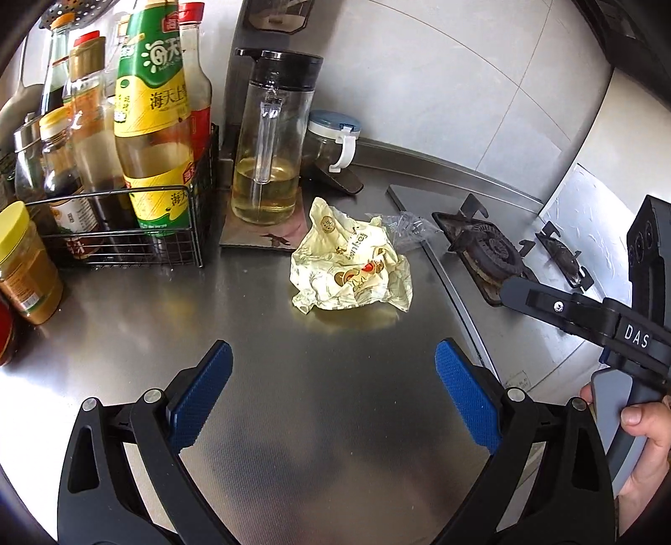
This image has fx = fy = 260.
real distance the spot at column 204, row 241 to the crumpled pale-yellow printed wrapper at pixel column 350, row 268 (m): 0.15
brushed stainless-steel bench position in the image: column 294, row 419
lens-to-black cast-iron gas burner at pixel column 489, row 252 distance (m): 0.34
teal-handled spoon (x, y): Not in view.
